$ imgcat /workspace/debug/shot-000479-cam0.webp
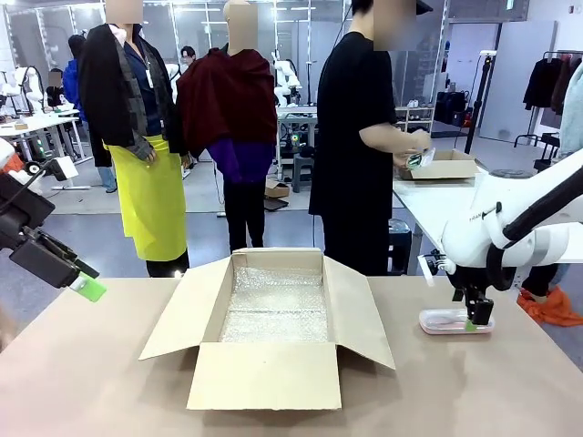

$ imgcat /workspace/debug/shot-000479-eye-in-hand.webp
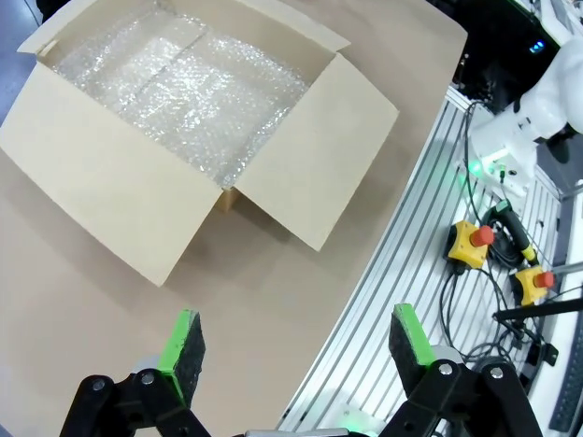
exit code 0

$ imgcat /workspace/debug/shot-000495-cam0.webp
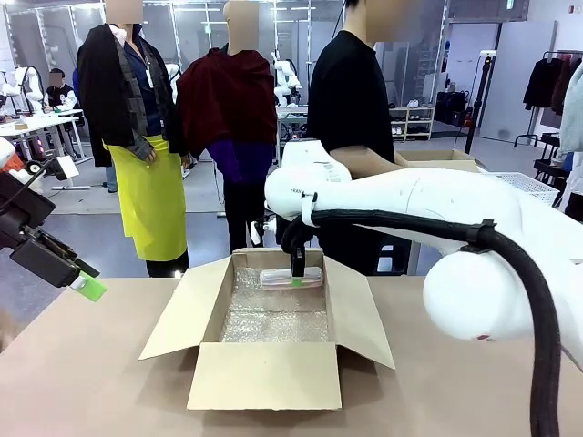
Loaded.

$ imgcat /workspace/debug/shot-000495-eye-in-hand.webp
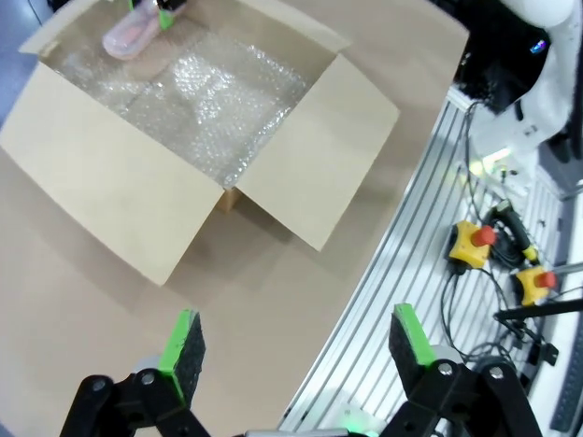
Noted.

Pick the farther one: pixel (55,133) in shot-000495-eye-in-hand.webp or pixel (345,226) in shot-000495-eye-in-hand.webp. Pixel (345,226) in shot-000495-eye-in-hand.webp.
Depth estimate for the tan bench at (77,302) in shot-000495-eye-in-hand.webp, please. ~0.373 m.
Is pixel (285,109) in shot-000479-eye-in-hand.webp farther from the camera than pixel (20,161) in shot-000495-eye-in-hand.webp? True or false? True.
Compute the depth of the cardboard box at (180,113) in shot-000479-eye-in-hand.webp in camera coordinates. ~0.464 m.
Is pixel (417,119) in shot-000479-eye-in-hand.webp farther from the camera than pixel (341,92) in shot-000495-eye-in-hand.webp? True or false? True.
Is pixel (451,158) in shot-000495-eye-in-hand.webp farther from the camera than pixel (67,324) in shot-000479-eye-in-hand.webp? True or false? True.
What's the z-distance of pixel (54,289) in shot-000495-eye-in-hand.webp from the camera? ~0.370 m.
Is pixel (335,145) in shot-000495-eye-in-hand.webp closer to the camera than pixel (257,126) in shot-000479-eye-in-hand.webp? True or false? True.
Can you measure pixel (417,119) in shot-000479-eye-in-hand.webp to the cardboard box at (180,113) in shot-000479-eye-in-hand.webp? ~0.401 m.
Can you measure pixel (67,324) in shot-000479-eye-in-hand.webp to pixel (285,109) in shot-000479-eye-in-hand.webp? ~0.441 m.
